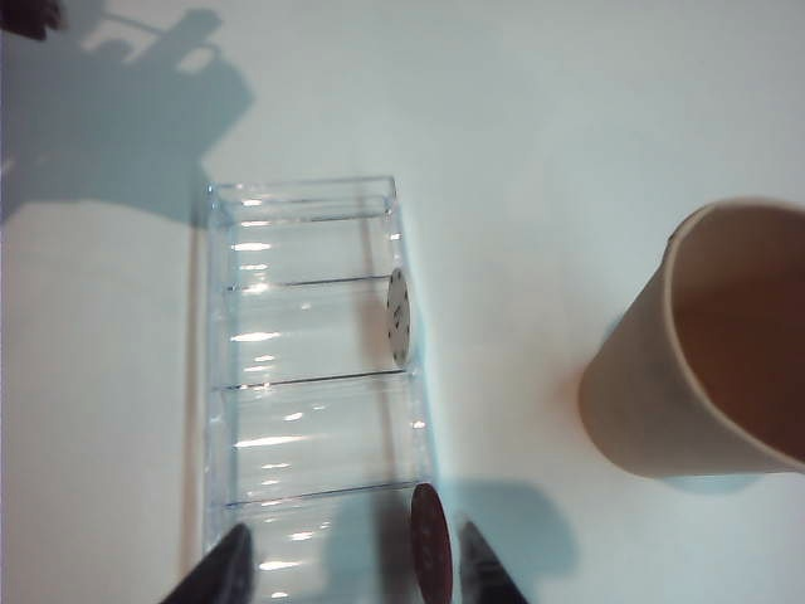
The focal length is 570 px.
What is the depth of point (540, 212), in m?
0.262
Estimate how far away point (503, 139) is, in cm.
27.8
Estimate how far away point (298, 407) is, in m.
0.217
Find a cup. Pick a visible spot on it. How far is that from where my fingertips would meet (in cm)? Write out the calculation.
Where the fingertips would meet: at (356, 523), depth: about 9.6 cm
Cup: at (694, 384), depth: about 13.5 cm
Forward = object depth - fingertip depth = 13.5 - 9.6 = 3.9 cm
Right of the fingertips: about 7.6 cm
Down from the fingertips: about -1.7 cm
Distance = sqrt(forward^2 + right^2 + down^2) = sqrt(3.9^2 + 7.6^2 + (-1.7)^2) = 8.7 cm
